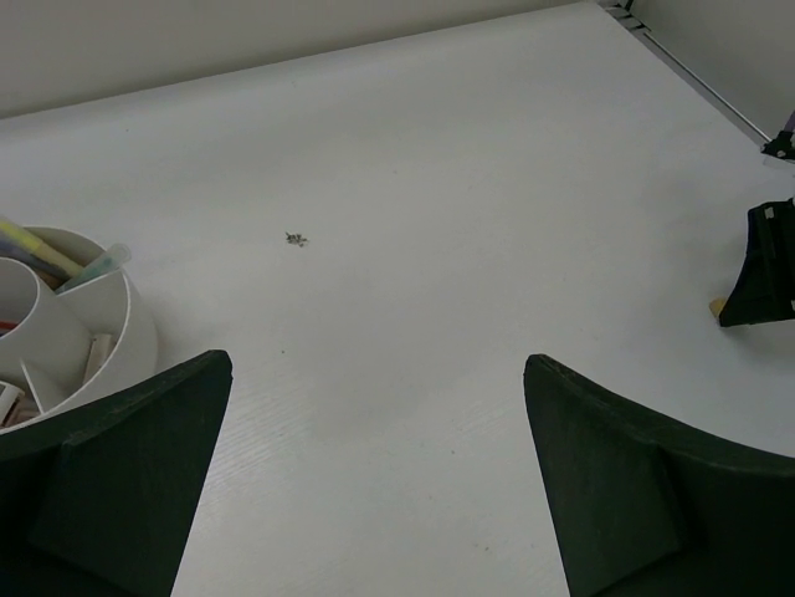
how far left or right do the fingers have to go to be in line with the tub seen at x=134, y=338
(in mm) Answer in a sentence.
Lining my fingers up with the tub seen at x=134, y=338 takes a sideways move of 169 millimeters to the left.
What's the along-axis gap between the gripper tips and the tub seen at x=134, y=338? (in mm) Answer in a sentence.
Only counting the approach direction, the tub seen at x=134, y=338 is forward of the fingertip plane by 107 millimeters.
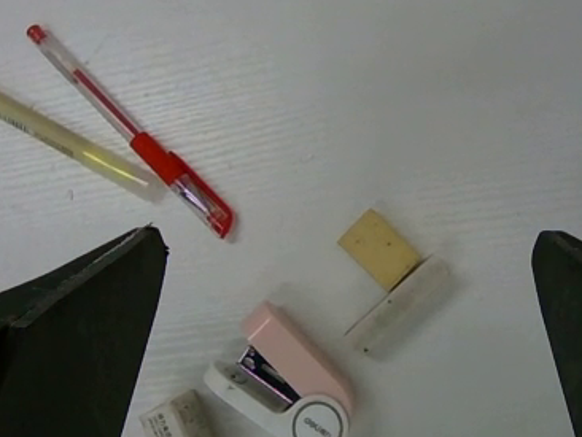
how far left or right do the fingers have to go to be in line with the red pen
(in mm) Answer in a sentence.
Lining my fingers up with the red pen takes a sideways move of 101 millimeters to the left.
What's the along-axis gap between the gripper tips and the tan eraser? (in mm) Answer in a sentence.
Only counting the approach direction, the tan eraser is forward of the fingertip plane by 71 millimeters.
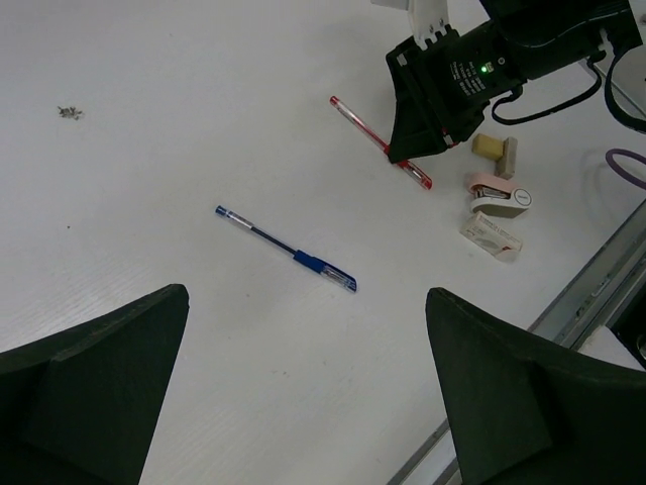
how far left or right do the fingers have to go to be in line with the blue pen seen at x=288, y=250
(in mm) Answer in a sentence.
Lining my fingers up with the blue pen seen at x=288, y=250 takes a sideways move of 24 millimeters to the left.
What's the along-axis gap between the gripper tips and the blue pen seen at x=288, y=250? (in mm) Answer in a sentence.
Only counting the approach direction, the blue pen seen at x=288, y=250 is forward of the fingertip plane by 148 millimeters.
